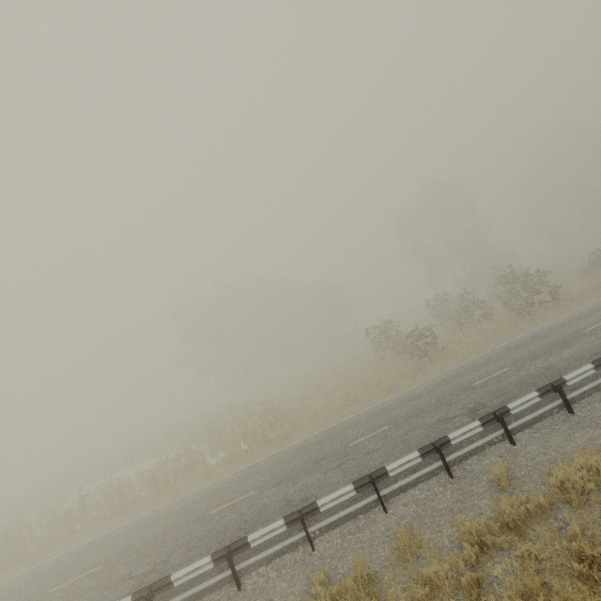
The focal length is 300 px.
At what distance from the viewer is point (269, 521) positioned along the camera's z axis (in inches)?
363

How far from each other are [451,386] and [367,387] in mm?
6090

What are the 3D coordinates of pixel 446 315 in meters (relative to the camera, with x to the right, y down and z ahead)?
(14.22, 1.42, 29.27)

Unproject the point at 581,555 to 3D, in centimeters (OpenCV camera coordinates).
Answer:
(465, 422, 497)

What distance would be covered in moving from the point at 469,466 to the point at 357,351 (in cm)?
3130

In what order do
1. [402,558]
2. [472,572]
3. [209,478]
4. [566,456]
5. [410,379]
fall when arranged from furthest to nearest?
[410,379], [209,478], [566,456], [402,558], [472,572]

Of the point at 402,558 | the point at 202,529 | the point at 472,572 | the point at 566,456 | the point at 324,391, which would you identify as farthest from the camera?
the point at 324,391

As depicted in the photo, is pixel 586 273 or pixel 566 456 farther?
pixel 586 273

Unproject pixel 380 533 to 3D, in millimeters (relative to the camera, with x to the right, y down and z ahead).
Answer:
(1925, 5594, 7203)

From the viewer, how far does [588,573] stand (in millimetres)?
4652

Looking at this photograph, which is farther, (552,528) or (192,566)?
(192,566)

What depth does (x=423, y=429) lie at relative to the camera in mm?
10789

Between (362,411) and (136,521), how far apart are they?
11.7 metres

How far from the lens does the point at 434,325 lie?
31.3 m

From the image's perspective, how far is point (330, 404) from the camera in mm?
19719

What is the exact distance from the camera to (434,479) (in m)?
8.27

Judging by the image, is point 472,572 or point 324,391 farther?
point 324,391

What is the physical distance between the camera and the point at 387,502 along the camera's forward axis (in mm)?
8133
